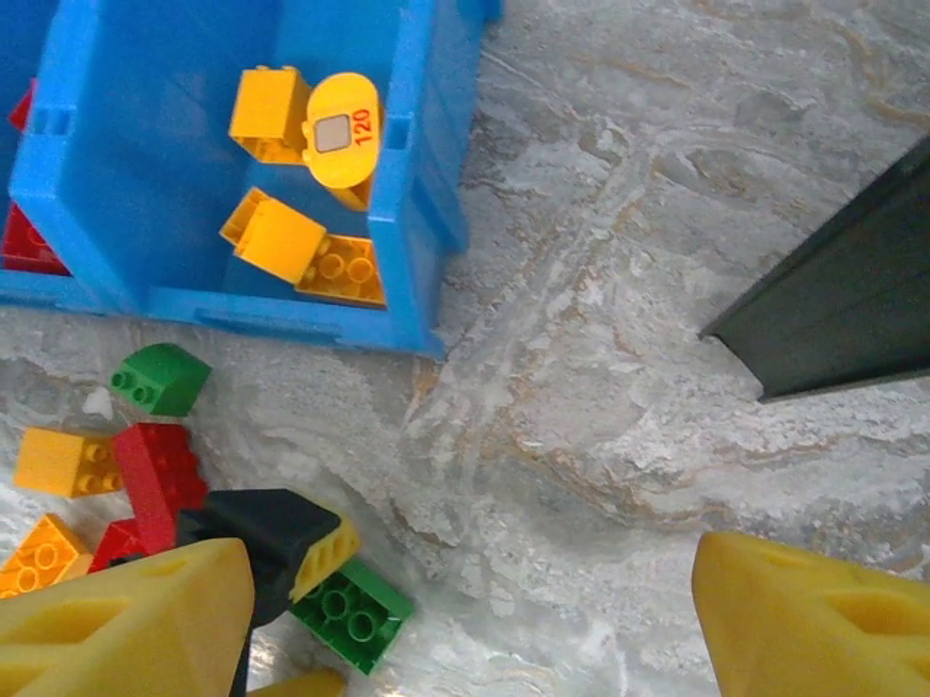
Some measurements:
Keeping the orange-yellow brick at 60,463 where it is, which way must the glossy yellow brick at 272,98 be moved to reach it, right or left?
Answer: left
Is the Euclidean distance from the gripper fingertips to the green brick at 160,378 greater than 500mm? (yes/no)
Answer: no
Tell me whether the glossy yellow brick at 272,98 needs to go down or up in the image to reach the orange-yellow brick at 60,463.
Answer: down
